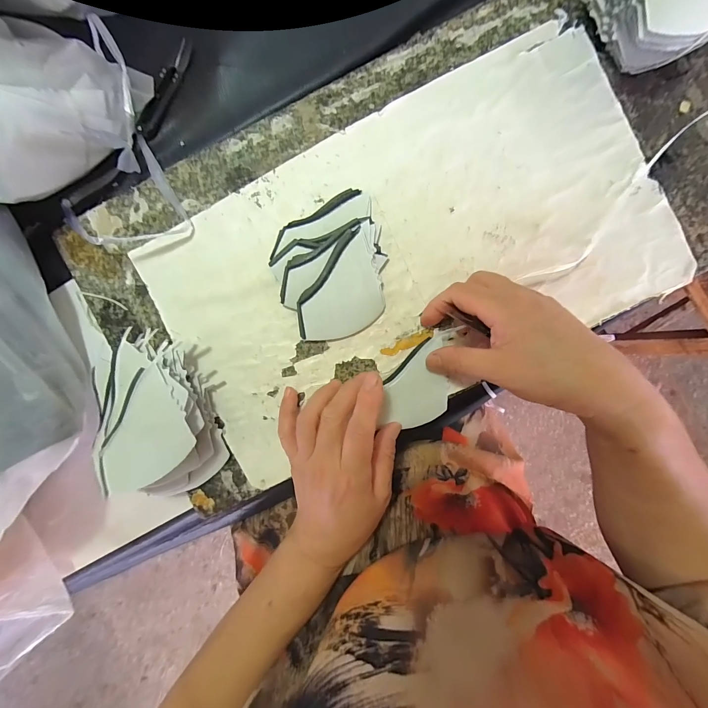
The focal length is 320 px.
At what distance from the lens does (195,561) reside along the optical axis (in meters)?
1.09

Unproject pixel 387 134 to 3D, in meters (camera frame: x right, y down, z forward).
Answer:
(0.029, -0.193, 0.285)

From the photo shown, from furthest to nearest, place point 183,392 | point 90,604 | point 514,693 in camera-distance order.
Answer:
point 90,604, point 183,392, point 514,693

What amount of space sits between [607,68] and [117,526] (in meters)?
0.63

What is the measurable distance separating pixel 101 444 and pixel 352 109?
350 mm

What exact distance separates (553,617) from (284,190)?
1.233ft

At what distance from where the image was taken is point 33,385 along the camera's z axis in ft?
0.83

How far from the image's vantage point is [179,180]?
0.950ft

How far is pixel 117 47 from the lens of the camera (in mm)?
280

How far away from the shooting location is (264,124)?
286 millimetres

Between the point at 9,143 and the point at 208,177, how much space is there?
131mm

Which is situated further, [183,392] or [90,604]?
[90,604]

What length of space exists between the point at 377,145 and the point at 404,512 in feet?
1.14

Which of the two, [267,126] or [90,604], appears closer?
[267,126]

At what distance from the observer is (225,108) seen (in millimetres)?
312

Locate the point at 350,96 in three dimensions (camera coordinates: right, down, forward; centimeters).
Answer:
(-0.3, -22.7, 28.5)

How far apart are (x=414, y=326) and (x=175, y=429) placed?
0.21m

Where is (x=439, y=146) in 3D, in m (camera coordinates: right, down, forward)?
(0.076, -0.183, 0.285)

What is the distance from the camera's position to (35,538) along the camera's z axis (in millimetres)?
308

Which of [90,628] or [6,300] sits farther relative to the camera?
[90,628]

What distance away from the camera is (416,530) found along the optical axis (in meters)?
0.31

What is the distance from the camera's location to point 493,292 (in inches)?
9.03

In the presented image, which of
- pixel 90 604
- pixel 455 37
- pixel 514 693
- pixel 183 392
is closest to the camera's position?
pixel 514 693
